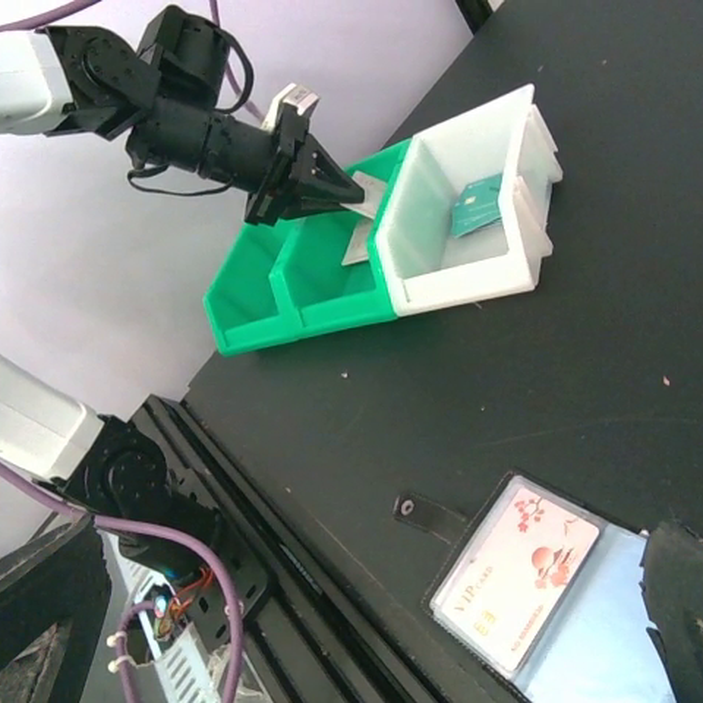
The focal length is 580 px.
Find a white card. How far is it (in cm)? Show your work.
Position in the image: (503, 589)
Opposite edges: (470, 642), (555, 503)
Size in pixels = sqrt((555 - 470)^2 + (642 - 503)^2) = 163 px
Physical size: about 8.8 cm
Distance from the camera = focal length * physical size / size in pixels = 580 * 8.8 / 163 = 31.3 cm
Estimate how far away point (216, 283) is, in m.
0.629
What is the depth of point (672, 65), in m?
0.498
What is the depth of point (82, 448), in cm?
39.6
